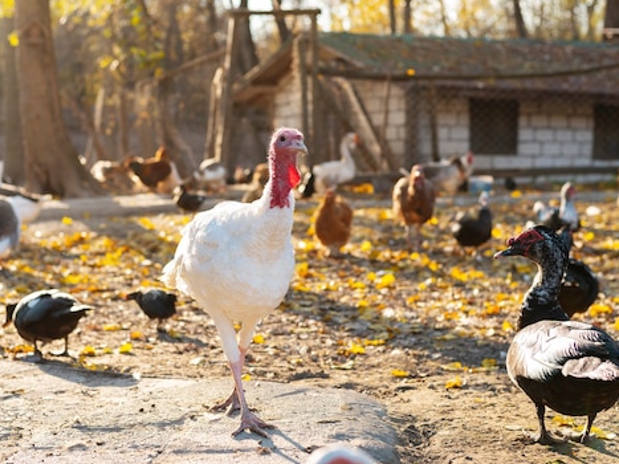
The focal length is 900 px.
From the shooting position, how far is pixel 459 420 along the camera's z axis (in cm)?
551

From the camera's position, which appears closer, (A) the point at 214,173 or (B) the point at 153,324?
(B) the point at 153,324

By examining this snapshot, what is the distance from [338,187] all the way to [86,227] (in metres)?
5.69

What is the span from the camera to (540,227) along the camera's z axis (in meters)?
5.81

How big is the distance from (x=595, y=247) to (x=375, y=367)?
18.2 feet

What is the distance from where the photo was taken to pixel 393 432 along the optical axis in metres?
5.18

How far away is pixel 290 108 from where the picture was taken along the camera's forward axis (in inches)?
880

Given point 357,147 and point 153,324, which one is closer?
point 153,324

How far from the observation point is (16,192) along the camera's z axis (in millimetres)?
12404

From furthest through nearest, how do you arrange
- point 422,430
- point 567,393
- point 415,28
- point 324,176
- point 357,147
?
point 415,28
point 357,147
point 324,176
point 422,430
point 567,393

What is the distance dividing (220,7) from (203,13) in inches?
196

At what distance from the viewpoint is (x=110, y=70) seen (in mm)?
21961

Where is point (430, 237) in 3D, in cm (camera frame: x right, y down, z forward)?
(163, 8, 1227)

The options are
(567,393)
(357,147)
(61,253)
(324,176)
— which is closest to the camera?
(567,393)

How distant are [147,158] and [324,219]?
499 inches

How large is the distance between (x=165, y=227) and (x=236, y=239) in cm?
844

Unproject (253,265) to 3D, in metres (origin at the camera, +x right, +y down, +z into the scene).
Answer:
(-0.32, 0.19, 5.13)

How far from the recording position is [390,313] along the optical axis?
8520 mm

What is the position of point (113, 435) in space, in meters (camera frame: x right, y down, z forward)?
(-1.07, 1.11, 4.94)

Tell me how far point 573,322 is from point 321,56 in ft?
56.4

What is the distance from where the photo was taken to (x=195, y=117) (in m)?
32.9

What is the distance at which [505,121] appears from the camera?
72.6 feet

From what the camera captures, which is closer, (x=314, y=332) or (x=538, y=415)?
(x=538, y=415)
